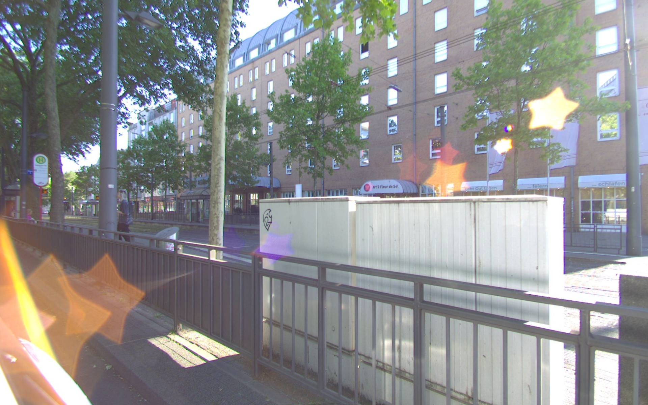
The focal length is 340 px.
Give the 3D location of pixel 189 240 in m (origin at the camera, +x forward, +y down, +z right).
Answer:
(18.38, 2.05, -7.09)

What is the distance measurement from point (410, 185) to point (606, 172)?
1334 cm

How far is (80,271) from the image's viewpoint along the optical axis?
640 centimetres

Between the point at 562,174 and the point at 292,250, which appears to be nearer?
the point at 292,250

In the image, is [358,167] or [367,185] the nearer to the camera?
[367,185]

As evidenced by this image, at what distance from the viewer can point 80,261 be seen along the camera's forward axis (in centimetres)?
644

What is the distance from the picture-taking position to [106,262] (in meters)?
5.46

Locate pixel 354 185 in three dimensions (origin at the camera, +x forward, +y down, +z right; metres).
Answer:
(35.69, -1.64, 3.73)

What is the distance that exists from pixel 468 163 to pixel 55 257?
27.4 m

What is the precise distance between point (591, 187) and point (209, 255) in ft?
81.4

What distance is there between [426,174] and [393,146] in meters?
4.50

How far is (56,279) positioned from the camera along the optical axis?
6.48 metres

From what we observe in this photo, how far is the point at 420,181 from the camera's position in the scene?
30.6 metres

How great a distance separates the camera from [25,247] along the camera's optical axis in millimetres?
11531

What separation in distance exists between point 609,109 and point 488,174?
16.2 meters

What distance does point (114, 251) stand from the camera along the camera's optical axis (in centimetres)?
507

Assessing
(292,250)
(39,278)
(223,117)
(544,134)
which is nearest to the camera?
(223,117)

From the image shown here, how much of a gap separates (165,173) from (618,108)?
3938 centimetres

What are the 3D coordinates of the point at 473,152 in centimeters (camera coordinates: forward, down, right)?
(2745, -385, 1257)

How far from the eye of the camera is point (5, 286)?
659cm

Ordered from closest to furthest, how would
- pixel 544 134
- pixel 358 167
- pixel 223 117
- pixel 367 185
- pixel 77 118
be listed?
pixel 223 117, pixel 544 134, pixel 77 118, pixel 367 185, pixel 358 167

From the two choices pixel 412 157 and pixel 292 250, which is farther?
pixel 412 157

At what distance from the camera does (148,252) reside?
1049 centimetres
